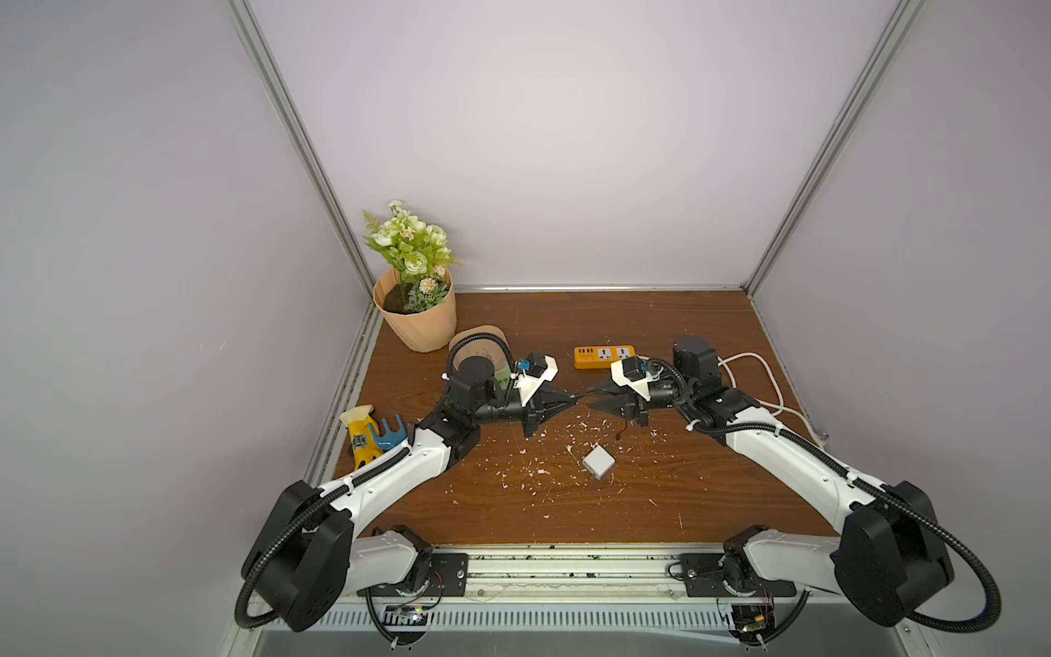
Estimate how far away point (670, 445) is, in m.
0.916
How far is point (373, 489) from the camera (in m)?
0.478
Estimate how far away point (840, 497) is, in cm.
43.9
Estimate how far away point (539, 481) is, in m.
0.864
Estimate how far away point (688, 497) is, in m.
0.843
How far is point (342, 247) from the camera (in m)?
1.107
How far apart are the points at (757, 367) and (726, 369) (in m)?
0.090
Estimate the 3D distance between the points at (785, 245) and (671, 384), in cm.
70.4
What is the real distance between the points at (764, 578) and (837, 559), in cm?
21.6
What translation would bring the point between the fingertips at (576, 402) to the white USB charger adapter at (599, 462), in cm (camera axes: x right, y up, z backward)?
6.3, -15.8, -14.3
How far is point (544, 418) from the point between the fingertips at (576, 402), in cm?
6.5
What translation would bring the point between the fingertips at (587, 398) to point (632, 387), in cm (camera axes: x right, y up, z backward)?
6.4, 3.3, 7.9
